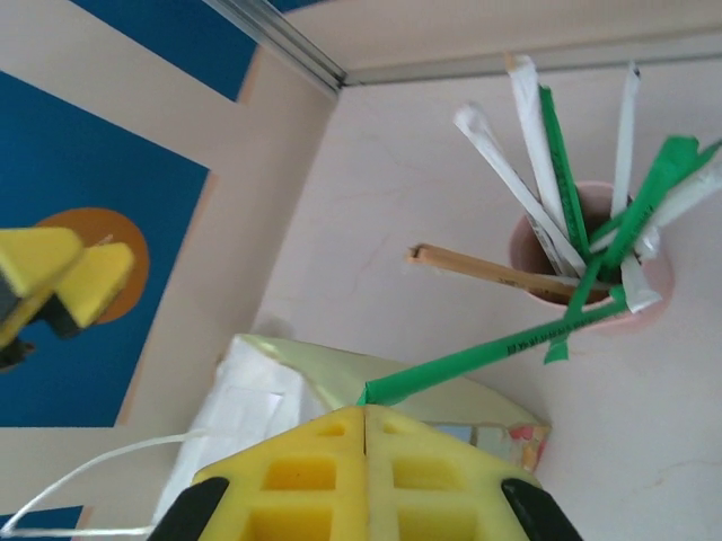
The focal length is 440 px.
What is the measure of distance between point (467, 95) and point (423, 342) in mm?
309

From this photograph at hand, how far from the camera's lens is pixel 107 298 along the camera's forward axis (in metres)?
0.311

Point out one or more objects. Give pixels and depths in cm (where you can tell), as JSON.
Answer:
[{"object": "green straw", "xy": [496, 354]}, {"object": "pink cup", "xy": [522, 250], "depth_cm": 34.1}]

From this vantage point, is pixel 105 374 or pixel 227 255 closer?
pixel 105 374

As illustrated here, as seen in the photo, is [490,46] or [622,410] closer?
[622,410]

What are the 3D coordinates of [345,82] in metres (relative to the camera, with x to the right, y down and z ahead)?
(-0.022, -0.313, 0.736)

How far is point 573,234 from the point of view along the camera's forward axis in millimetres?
329

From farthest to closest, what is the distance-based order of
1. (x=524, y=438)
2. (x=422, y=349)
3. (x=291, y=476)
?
1. (x=422, y=349)
2. (x=524, y=438)
3. (x=291, y=476)

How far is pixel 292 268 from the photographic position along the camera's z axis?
0.683 metres

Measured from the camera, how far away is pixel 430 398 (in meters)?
0.300

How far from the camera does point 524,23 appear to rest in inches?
19.03

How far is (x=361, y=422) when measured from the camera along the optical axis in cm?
8.2

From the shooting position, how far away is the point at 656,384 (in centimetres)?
34.9

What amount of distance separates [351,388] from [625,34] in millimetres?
454

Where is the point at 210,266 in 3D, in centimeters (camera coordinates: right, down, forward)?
(-23.5, -0.6, 70.2)

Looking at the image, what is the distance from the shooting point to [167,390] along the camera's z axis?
69.9cm

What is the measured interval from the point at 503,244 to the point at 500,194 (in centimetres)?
5.8

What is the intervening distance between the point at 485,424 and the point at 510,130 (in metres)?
0.337
